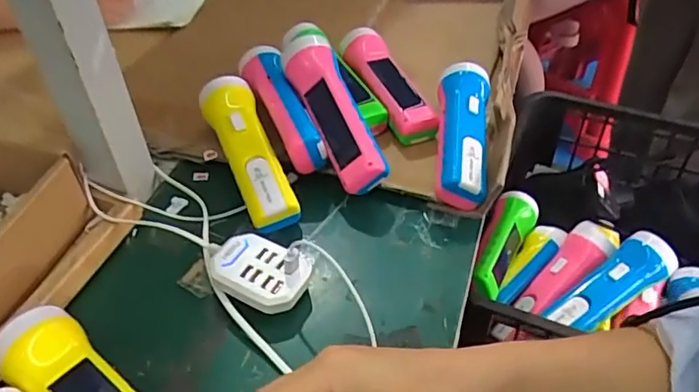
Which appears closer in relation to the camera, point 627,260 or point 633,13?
point 627,260

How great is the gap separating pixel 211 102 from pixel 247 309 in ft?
0.684

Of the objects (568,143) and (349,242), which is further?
(568,143)

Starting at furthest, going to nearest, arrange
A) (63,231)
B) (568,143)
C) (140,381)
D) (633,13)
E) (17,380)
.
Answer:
(633,13) → (568,143) → (63,231) → (140,381) → (17,380)

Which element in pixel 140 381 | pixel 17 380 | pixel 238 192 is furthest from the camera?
pixel 238 192

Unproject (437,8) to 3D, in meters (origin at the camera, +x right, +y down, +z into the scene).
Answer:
(0.127, -0.271, 0.802)

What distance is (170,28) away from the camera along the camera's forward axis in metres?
0.748

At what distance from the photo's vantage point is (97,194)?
1.597 feet

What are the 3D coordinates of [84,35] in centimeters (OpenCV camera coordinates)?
(-19.1, -11.6, 40.0)

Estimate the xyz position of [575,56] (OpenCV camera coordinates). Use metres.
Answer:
(0.761, -0.469, 1.870)

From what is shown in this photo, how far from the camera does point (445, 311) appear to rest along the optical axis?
1.410 ft

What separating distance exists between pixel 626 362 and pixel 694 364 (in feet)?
0.117

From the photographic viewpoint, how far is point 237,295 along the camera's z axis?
1.375 feet

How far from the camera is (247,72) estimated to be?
57.9cm

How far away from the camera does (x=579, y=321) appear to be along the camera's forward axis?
544 millimetres

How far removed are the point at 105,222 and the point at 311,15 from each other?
0.772 meters

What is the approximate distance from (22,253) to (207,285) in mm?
136

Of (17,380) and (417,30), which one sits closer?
(17,380)

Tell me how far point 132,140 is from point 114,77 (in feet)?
0.206

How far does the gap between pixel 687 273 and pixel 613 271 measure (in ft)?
0.327

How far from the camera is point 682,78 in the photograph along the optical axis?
930 millimetres

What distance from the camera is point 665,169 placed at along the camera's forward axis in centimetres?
75.5

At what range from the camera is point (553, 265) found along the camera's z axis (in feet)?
1.999
